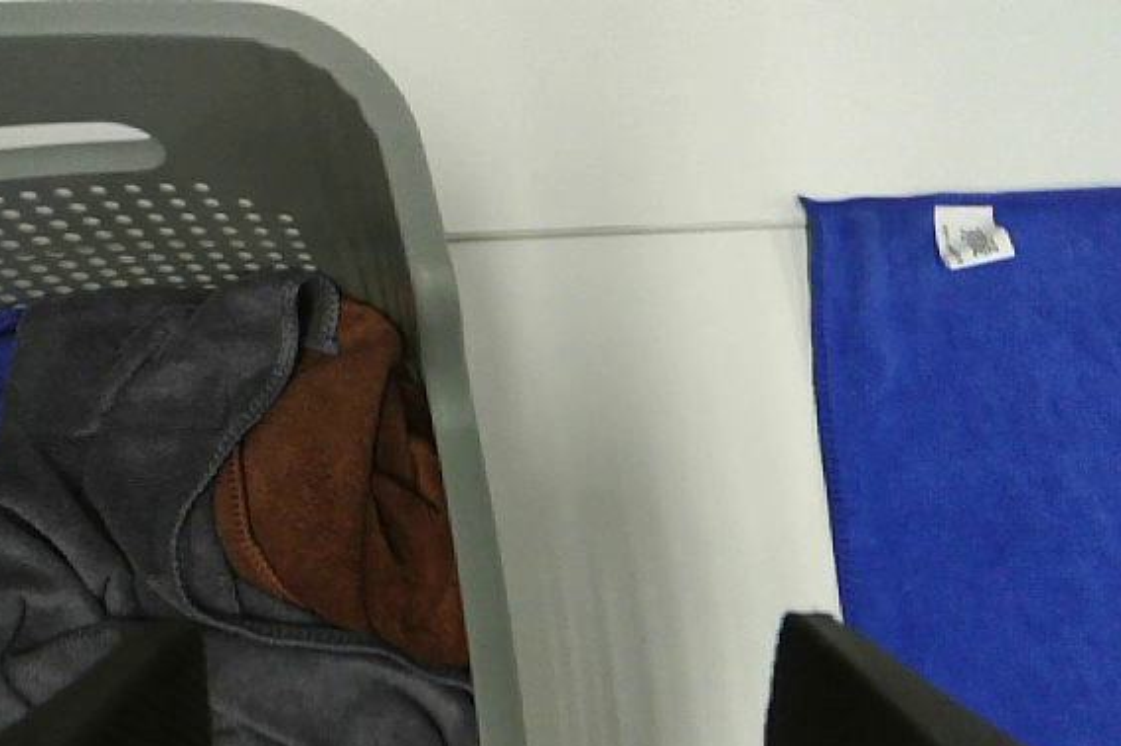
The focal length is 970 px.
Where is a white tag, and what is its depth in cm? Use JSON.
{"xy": [971, 237], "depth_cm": 42.6}
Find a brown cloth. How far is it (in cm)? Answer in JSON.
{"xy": [330, 504], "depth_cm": 34.7}
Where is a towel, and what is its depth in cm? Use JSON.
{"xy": [971, 383], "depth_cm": 41.3}
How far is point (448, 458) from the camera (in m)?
0.239
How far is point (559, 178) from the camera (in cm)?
43.2
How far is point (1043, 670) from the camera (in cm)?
39.1
